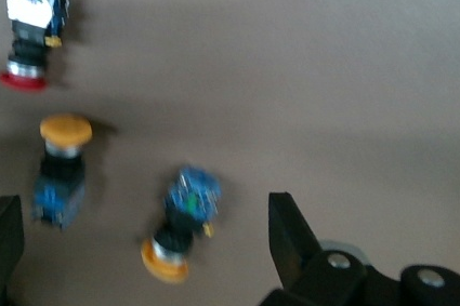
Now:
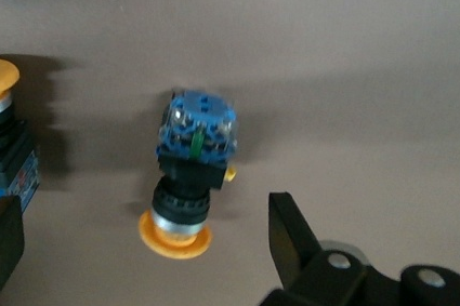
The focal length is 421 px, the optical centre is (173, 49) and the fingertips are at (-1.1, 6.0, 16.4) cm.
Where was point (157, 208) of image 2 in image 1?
[157, 241]
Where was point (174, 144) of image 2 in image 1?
[177, 200]
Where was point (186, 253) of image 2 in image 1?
[170, 279]
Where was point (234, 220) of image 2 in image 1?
[204, 264]
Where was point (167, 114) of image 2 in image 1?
[177, 180]
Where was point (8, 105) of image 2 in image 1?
[80, 151]
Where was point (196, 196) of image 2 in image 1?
[184, 238]
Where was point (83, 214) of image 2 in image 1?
[106, 237]
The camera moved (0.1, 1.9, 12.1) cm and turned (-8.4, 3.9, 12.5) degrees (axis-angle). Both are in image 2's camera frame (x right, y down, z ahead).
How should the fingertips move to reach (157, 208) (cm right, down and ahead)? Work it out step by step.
In image 1: (157, 241)
Lens distortion: small
With the camera's turn undone = (157, 241) rotated by (8.4, -3.9, -12.5) degrees = (163, 173)
Shift in y = 173 - 208 = -35 px
Pixels from centre = 173 - 49 = 124 px
Depth = (focal length * move down - pixels from centre * move ahead) / shift = (421 * 1.9 - 124 * 12.1) / (-35) = (799.9 - 1500.4) / (-35) = -700.5 / (-35) = 20.0 cm
Right of the camera = (x - centre x) * depth / focal length = (157 - 173) * 20.0 / 421 = -0.8 cm
Down from the camera = (y - centre y) * depth / focal length = (208 - 49) * 20.0 / 421 = 7.6 cm
From the fingertips = (right, down, depth) - fingertips = (-0.8, 7.6, 20.0) - (-1.1, 6.0, 16.4) = (0.3, 1.6, 3.6) cm
Between the fingers? no
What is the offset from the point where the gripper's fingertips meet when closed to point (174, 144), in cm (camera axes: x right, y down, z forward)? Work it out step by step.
In image 1: (177, 200)
Lens distortion: small
With the camera's turn undone = (177, 200) rotated by (8.4, -3.9, -12.5) degrees = (174, 133)
Shift in y = 133 - 144 = -11 px
Pixels from centre = 133 - 49 = 84 px
Depth = (focal length * move down - pixels from centre * move ahead) / shift = (421 * 1.9 - 84 * 12.1) / (-11) = (799.9 - 1016.4) / (-11) = -216.5 / (-11) = 19.7 cm
Right of the camera = (x - centre x) * depth / focal length = (174 - 173) * 19.7 / 421 = 0.0 cm
Down from the camera = (y - centre y) * depth / focal length = (144 - 49) * 19.7 / 421 = 4.4 cm
From the fingertips = (right, down, depth) - fingertips = (0.0, 4.4, 19.7) - (-1.1, 6.0, 16.4) = (1.1, -1.6, 3.3) cm
Between the fingers? no
